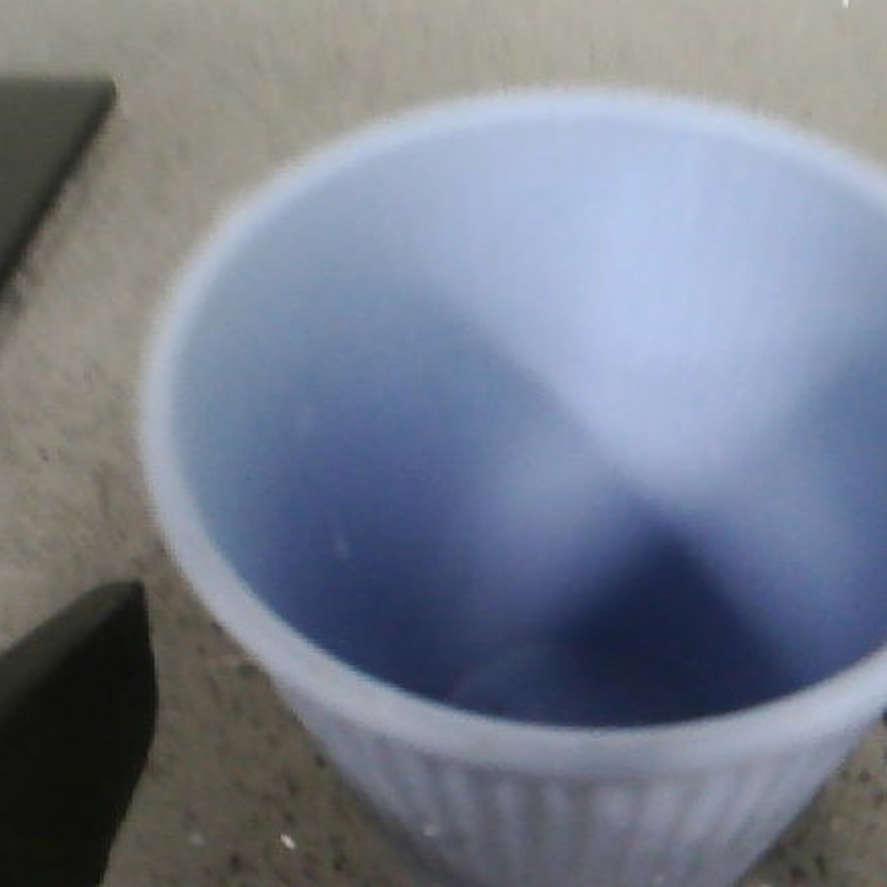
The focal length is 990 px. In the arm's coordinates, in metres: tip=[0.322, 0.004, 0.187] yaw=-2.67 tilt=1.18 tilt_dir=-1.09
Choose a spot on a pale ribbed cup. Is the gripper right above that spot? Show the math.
Pale ribbed cup: pixel (590, 501)
Where the gripper would land: (549, 878)
Error right in the image ≈ 0.010 m
Error up in the image ≈ 0.037 m
Image right, in the arm's axes = (cos(yaw), sin(yaw)) = (cos(-2.67), sin(-2.67)) = (-0.891, -0.454)
Image up, in the arm's axes = (-sin(yaw), cos(yaw)) = (0.454, -0.891)
Move = error right × image right + error up × image up = 0.010 × (-0.891, -0.454) + 0.037 × (0.454, -0.891) = (0.008, -0.038) m
Target = tip + move = (0.322, 0.004) + (0.008, -0.038) = (0.330, -0.034) m
Distance to move = √(0.008² + (-0.038)²) = 0.039 m
Lined up (within 0.02 m)? 0.039 ≥ 0.02, so no
